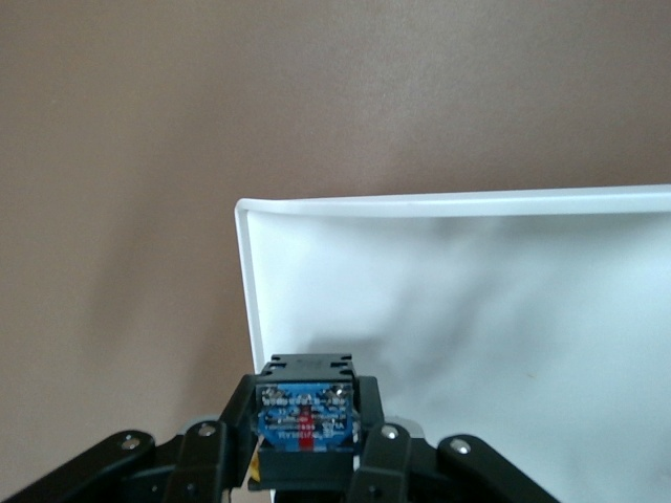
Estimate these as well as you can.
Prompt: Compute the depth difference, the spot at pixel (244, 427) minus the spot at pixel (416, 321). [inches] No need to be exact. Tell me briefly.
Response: Close to -4 inches.

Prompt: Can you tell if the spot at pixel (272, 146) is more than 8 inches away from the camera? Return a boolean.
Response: True

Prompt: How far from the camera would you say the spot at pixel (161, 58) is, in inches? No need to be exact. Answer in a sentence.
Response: It's about 10 inches away.

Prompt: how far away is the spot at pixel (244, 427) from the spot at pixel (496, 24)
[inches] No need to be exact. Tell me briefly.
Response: approx 9 inches

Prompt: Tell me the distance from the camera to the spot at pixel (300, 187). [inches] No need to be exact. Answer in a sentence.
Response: It's roughly 10 inches from the lens.

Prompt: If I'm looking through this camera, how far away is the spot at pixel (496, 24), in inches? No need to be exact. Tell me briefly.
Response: 8 inches or so.

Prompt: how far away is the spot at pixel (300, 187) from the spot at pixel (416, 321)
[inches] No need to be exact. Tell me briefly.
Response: ~4 inches

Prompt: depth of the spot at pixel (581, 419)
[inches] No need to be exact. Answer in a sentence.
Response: That's 9 inches.

